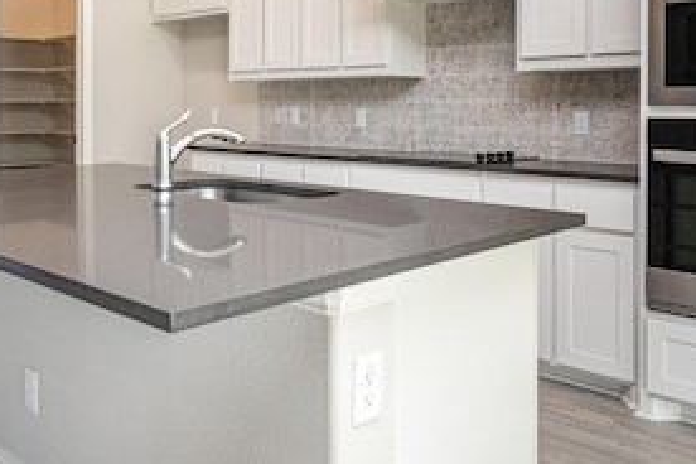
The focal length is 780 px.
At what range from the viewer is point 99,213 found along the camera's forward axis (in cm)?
200

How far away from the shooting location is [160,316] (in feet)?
3.45

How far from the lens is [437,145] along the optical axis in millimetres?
4505

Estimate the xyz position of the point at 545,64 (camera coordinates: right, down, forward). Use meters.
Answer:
(0.90, -0.77, 3.50)

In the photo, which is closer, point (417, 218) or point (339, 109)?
point (417, 218)

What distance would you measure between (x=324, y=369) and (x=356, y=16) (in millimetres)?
3329

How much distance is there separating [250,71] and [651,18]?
9.61 feet

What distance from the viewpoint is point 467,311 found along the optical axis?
1.79 m

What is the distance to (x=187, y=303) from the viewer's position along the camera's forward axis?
1084 millimetres

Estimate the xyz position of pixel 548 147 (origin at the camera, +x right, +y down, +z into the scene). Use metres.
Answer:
(1.02, -0.44, 3.97)

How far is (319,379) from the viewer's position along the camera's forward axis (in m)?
1.46

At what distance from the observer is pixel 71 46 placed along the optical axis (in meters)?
6.48

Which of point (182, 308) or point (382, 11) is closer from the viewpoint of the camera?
point (182, 308)

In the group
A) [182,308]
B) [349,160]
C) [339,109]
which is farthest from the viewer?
[339,109]

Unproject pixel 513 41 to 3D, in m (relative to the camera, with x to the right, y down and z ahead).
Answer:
(0.87, -1.01, 4.05)

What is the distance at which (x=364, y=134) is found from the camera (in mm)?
4934

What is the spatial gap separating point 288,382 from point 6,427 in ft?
4.49

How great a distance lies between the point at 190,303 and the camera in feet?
3.56

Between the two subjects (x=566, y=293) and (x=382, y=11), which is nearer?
(x=566, y=293)

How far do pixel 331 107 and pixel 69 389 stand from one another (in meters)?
3.28

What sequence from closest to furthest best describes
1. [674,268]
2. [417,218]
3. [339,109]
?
1. [417,218]
2. [674,268]
3. [339,109]

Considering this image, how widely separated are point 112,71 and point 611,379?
162 inches

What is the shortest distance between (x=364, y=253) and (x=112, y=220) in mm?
734
